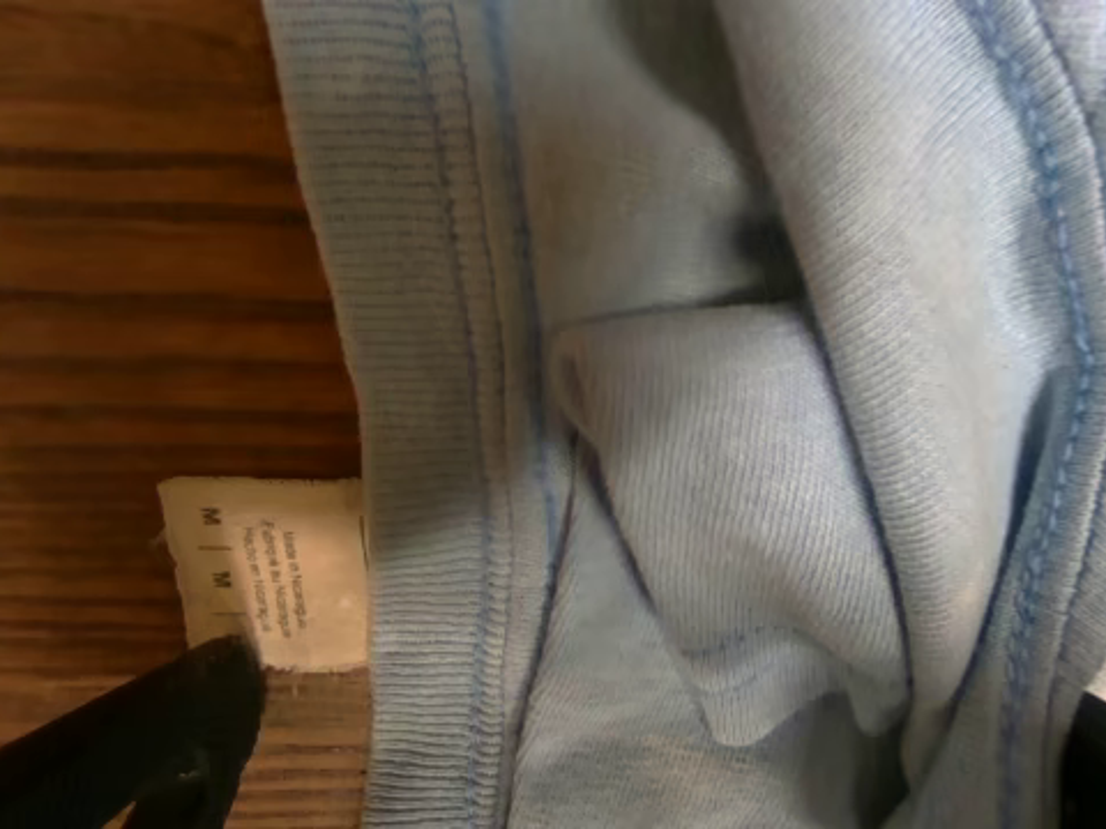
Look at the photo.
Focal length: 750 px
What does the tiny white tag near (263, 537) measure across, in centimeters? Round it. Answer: About 2 centimeters
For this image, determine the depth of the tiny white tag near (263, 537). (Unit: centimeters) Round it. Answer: About 9 centimeters
